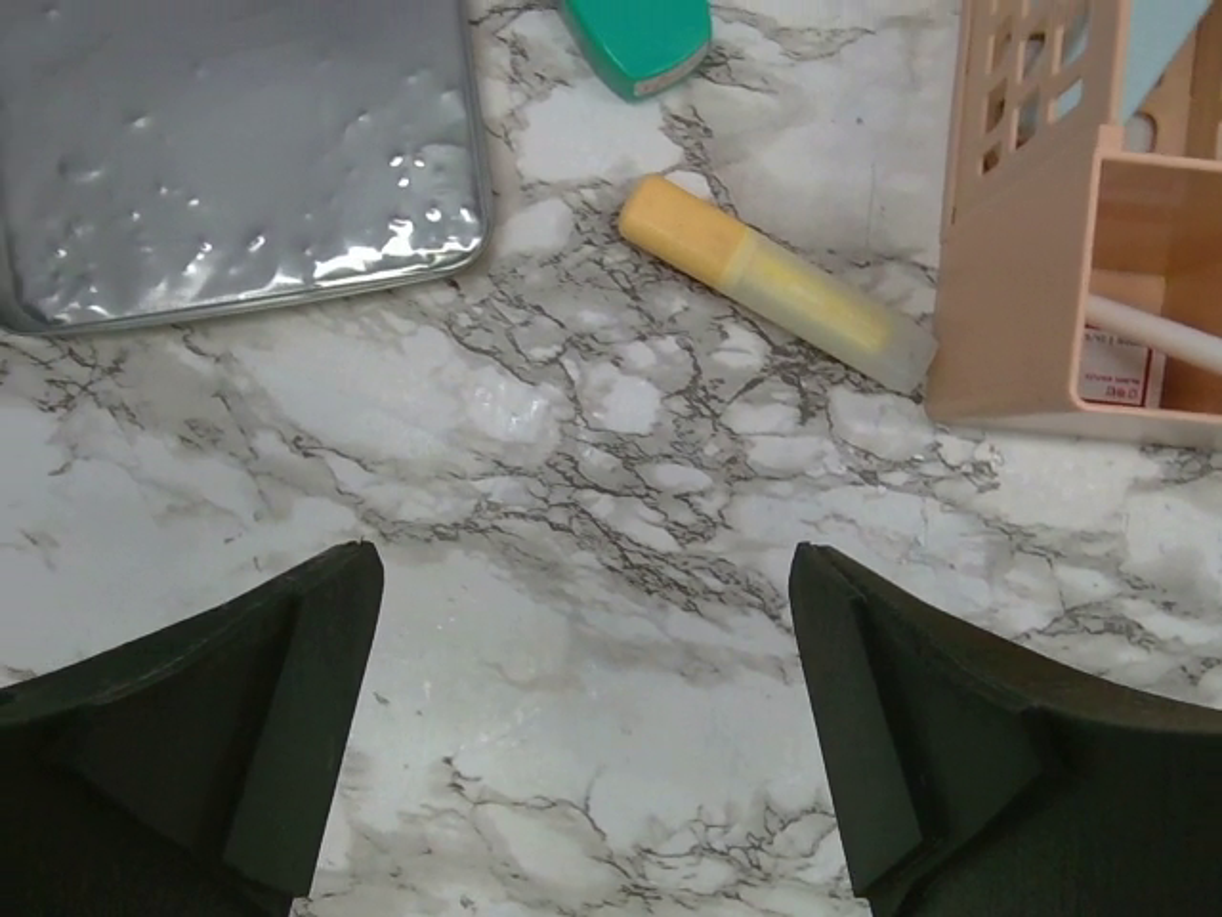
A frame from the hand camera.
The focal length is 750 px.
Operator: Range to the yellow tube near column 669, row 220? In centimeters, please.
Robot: 25.1 cm
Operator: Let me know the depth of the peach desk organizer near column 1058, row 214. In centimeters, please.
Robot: 19.2 cm
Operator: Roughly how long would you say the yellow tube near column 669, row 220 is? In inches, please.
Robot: 4.6 in
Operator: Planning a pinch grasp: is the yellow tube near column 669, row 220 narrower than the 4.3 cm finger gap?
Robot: Yes
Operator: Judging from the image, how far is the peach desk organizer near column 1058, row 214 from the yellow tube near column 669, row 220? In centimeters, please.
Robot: 11.5 cm
